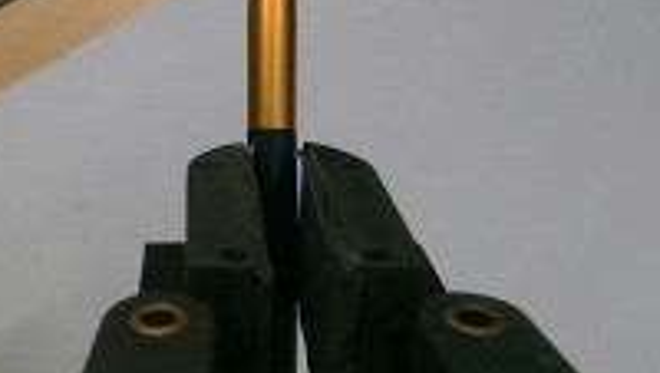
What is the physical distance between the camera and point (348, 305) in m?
0.08

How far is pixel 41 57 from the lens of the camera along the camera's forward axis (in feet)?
1.33

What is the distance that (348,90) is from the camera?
1.212 ft

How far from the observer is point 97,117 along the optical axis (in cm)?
35.4

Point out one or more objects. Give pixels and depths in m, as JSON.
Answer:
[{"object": "brush", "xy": [272, 18], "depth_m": 0.092}]

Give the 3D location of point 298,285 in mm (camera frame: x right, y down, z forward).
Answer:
(-5, 13, 98)

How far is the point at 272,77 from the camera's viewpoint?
9.3cm

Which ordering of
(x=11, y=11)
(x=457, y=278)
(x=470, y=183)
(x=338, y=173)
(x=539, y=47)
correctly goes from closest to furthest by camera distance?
(x=338, y=173) → (x=457, y=278) → (x=470, y=183) → (x=539, y=47) → (x=11, y=11)

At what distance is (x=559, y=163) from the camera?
0.34 meters

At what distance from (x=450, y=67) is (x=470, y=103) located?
0.090 feet

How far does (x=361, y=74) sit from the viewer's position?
0.38 metres

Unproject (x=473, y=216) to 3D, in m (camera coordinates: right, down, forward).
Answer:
(0.059, 0.012, 0.323)

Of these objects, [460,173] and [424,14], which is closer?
[460,173]

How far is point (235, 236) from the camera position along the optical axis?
0.261 ft

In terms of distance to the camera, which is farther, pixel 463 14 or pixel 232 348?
pixel 463 14

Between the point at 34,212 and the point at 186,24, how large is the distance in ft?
0.47

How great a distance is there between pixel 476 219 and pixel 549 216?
0.03m

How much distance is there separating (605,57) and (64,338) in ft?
0.97
